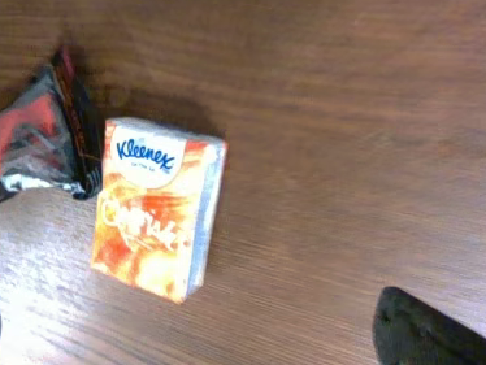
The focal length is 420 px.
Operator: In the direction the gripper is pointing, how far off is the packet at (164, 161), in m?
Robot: 0.087 metres
